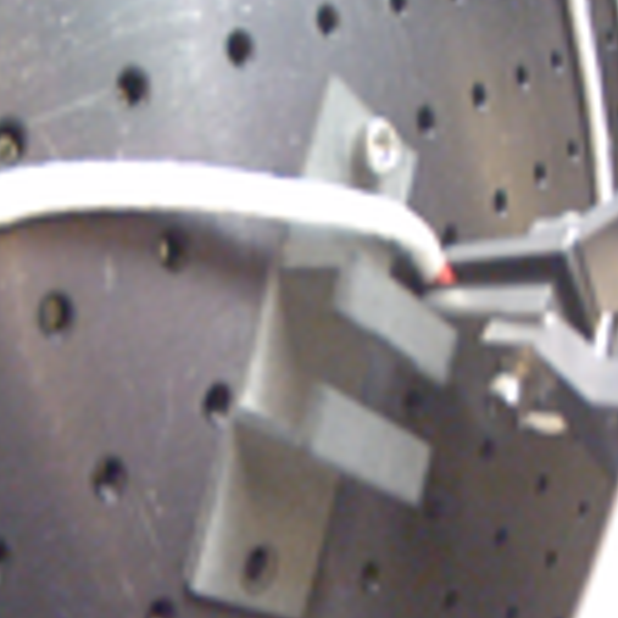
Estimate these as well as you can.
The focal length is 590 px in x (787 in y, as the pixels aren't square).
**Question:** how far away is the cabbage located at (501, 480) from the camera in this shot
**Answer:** I can't answer that: there isn't a cabbage in the photo.

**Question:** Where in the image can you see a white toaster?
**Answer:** I'd need a view that shows the white toaster, and this one doesn't.

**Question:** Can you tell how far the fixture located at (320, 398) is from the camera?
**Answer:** 9.6 centimetres.

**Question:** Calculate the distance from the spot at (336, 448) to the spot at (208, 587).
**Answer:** 3.7 centimetres.

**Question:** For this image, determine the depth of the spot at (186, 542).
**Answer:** 11.1 centimetres.

